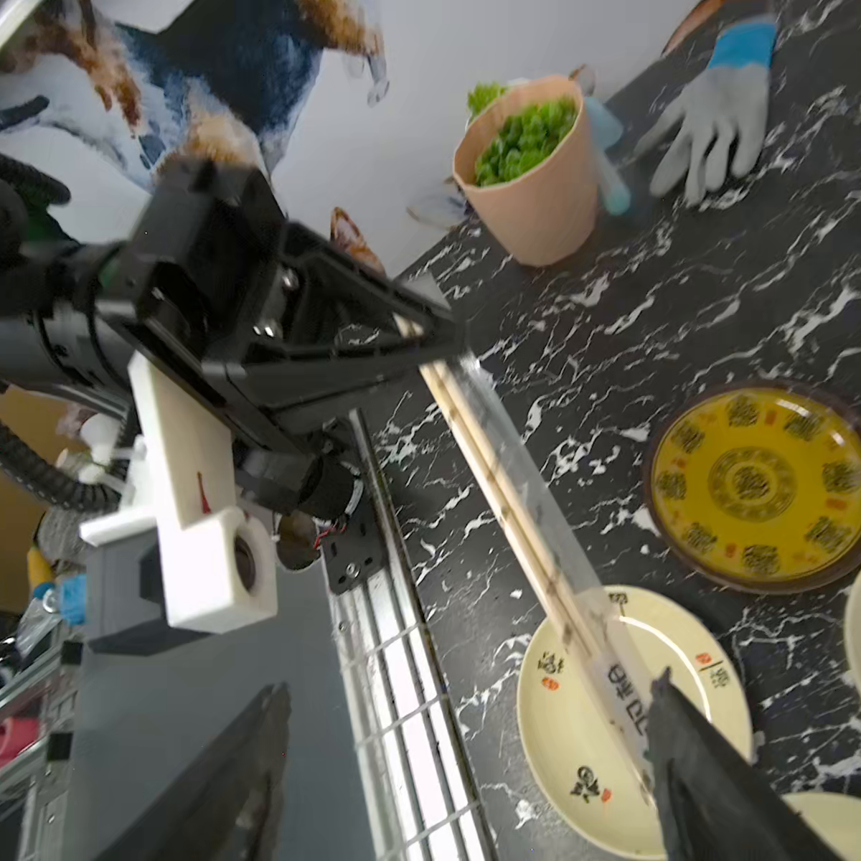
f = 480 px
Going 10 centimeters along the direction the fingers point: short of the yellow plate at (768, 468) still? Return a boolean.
true
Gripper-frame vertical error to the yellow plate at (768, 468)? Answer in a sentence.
The up/down move of the end effector in its own frame that lines it up with the yellow plate at (768, 468) is 8.9 centimeters down.
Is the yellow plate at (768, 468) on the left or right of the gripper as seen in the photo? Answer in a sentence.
In the photo, the yellow plate at (768, 468) is found to the right of the gripper.
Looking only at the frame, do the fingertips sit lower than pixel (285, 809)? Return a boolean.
False.
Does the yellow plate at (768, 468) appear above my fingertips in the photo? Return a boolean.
True.
